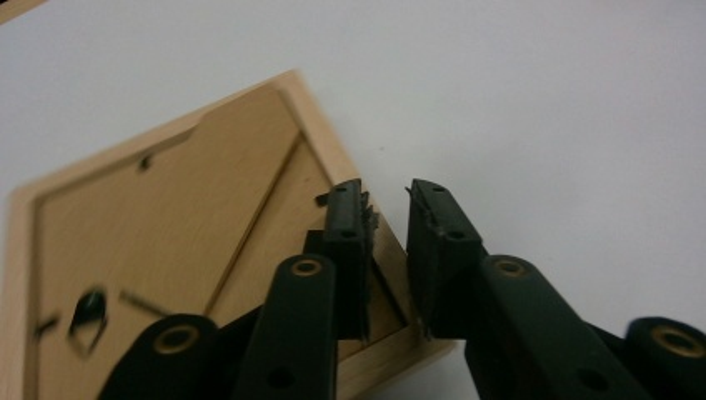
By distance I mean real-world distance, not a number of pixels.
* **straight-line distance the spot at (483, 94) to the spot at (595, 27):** 73 mm
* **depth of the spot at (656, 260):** 122 mm
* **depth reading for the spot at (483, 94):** 170 mm
